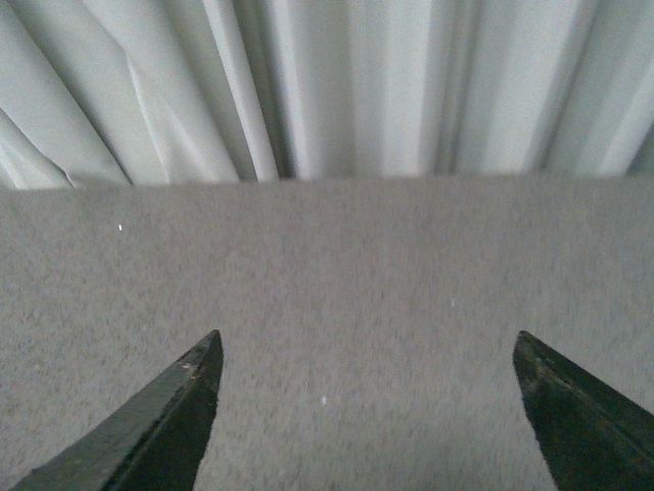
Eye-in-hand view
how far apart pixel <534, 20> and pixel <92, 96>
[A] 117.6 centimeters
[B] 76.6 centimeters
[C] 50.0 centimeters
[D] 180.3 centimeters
C
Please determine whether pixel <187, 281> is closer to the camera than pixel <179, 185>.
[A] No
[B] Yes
B
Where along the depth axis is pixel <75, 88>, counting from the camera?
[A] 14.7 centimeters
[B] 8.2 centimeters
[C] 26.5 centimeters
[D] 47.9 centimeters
D
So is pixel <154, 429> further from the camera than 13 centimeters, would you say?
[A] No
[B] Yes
A
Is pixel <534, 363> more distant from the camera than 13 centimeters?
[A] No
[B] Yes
A
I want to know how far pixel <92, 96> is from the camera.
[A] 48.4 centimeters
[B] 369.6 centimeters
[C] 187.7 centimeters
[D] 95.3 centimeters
A
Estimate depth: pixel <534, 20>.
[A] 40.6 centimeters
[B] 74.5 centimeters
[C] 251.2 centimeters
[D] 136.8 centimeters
A
